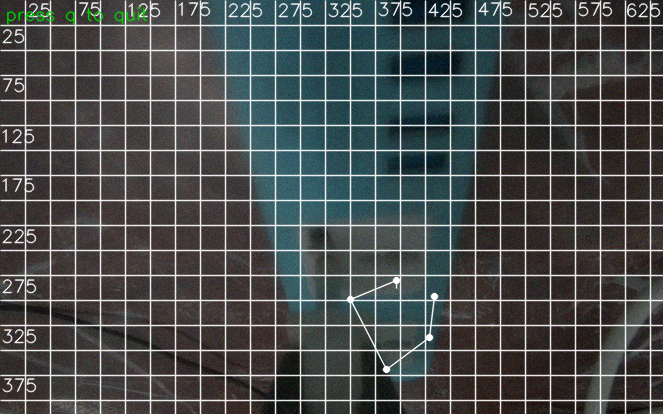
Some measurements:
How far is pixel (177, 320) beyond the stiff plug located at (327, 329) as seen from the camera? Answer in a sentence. The depth gap between the stiff plug located at (327, 329) and the farther pixel (177, 320) is 10.4 cm.
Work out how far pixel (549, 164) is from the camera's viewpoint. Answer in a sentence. Pixel (549, 164) is at a depth of 12.2 cm.
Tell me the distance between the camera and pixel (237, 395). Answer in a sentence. In this image, the depth of pixel (237, 395) is roughly 25.9 cm.
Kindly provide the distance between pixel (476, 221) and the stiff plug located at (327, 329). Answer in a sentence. Measured in 3D, the distance from pixel (476, 221) to the stiff plug located at (327, 329) is 8.3 cm.
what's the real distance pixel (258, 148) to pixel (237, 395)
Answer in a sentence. The actual distance between pixel (258, 148) and pixel (237, 395) is close to 22.6 cm.
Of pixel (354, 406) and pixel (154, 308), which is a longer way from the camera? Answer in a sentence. Between pixel (354, 406) and pixel (154, 308), the object deeper in the scene is pixel (154, 308).
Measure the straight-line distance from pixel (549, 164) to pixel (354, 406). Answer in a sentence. The 3D distance between pixel (549, 164) and pixel (354, 406) comes to 9.5 cm.
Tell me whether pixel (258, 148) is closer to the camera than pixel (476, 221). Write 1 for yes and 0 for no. 1
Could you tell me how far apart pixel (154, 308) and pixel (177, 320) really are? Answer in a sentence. The segment joining pixel (154, 308) and pixel (177, 320) has a length of 1.3 cm.
